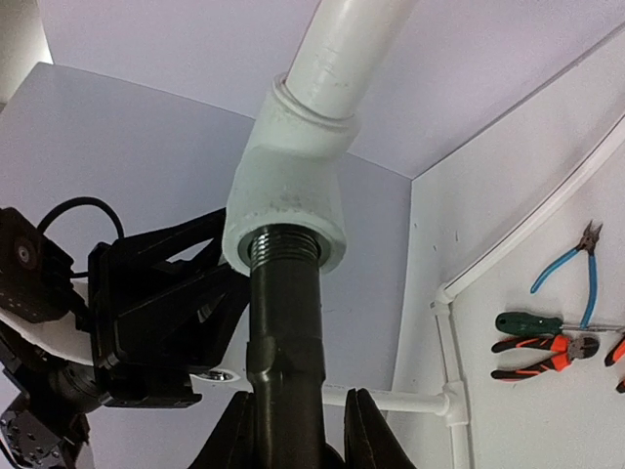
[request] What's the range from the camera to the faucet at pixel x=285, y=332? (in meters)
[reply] 0.076 meters or so.
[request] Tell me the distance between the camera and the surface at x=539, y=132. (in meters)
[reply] About 0.419 meters.
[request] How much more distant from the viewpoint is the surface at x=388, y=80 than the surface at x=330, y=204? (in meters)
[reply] Looks like 0.436 meters.
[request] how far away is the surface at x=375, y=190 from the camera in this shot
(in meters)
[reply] Maybe 0.749 meters.
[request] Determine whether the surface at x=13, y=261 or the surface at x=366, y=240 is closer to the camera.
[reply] That would be the surface at x=13, y=261.
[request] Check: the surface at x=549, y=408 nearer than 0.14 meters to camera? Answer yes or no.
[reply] No.
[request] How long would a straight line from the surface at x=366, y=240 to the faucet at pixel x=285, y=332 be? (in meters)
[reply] roughly 0.640 meters
